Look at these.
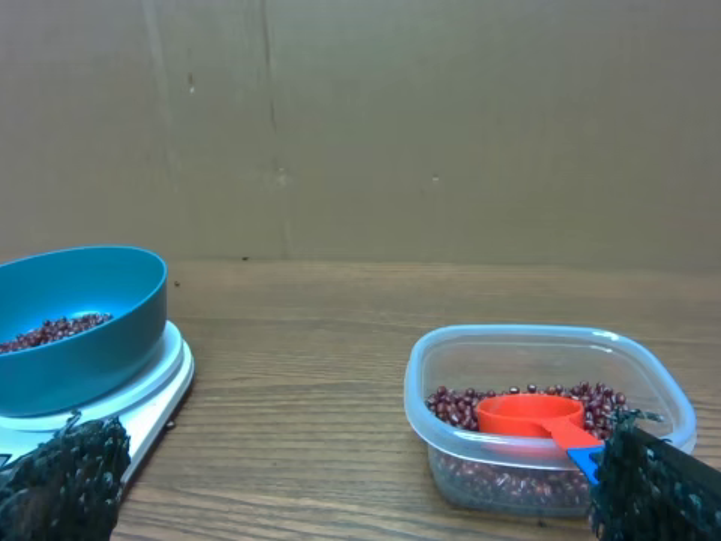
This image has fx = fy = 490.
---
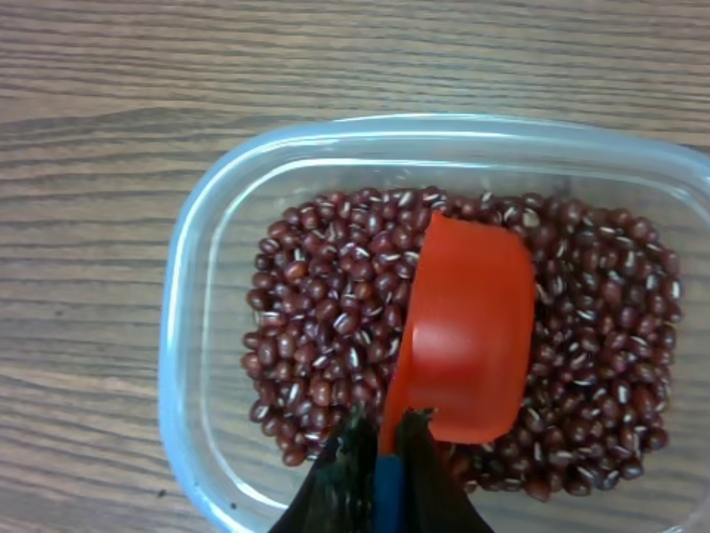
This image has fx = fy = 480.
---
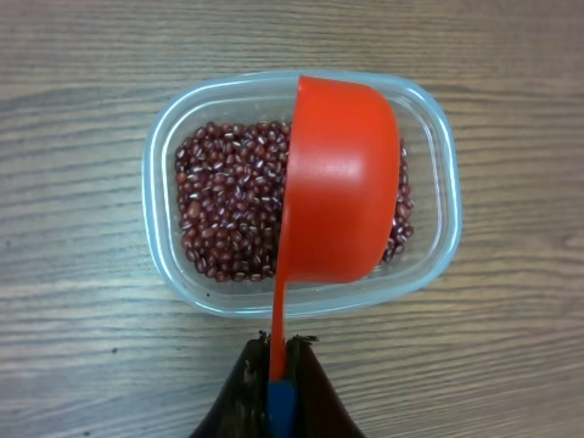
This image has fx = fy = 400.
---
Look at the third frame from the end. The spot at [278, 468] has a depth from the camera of 33.3 cm.
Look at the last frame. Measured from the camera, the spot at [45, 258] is 23.5 cm away.
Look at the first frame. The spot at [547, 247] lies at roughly 60.4 cm from the camera.
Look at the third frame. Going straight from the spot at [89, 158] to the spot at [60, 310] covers 9.4 cm.
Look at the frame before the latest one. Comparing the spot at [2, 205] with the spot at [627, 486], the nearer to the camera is the spot at [627, 486].
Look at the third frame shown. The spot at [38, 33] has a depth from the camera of 23.9 cm.
